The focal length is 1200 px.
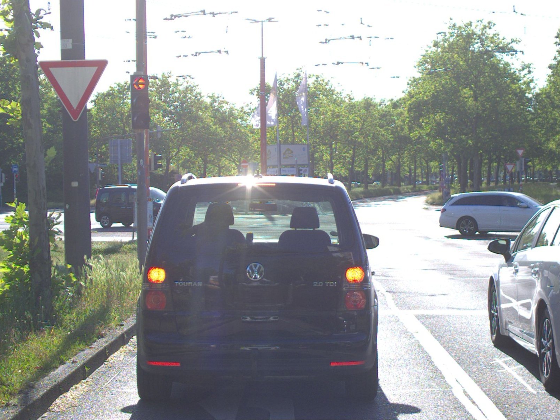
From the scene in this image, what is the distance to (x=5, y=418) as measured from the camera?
7497mm

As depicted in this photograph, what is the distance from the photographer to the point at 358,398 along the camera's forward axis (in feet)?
27.2

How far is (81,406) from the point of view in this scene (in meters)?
8.49

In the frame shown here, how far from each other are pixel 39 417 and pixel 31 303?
13.8ft

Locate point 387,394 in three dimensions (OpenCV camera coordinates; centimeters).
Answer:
(81, 139, 910)

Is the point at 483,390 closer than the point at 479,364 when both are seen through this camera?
Yes

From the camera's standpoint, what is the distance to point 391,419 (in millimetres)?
8084

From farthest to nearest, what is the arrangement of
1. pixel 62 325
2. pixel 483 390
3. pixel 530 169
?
1. pixel 530 169
2. pixel 62 325
3. pixel 483 390

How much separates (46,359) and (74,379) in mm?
716

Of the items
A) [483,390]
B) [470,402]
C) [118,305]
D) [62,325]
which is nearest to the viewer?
[470,402]

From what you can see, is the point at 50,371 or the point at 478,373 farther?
the point at 478,373

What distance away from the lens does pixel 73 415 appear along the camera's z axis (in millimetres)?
8215

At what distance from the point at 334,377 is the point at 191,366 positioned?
0.96 meters

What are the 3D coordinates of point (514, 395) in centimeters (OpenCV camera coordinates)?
(175, 138, 895)

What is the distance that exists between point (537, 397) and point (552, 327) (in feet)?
1.95

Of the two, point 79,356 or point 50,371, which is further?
point 79,356

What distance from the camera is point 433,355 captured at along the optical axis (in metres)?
11.2

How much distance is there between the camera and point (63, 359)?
9.73 meters

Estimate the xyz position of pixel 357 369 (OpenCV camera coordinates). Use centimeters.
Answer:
(52, 106, 800)

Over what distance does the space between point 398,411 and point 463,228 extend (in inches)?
1279

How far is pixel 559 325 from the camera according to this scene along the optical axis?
28.7 ft

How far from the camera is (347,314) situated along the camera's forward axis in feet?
26.0

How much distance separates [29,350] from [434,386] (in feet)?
10.7
